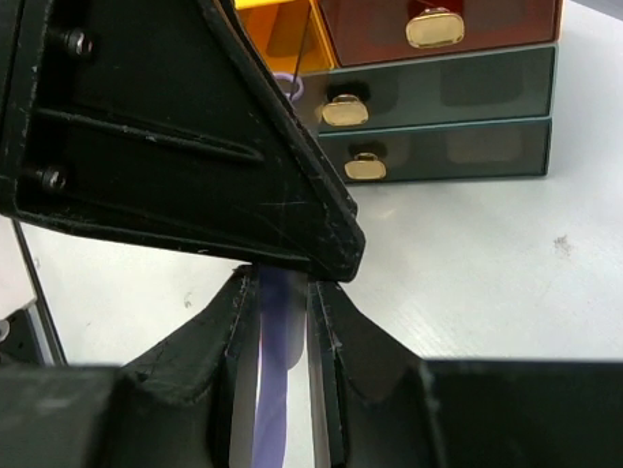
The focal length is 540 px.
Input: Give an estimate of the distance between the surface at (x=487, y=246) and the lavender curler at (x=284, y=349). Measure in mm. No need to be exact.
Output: 377
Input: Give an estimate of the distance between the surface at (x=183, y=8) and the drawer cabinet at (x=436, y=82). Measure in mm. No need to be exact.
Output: 351
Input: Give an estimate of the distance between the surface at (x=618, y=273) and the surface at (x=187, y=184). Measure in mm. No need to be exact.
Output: 432
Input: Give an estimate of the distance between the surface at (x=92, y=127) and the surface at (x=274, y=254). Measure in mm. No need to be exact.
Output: 50
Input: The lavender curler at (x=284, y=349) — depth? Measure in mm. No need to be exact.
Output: 155
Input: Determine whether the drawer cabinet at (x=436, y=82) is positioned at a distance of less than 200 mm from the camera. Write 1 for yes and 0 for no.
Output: 0
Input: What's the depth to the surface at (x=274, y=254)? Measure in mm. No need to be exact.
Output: 128
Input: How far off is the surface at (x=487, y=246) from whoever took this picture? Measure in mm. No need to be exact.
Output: 493
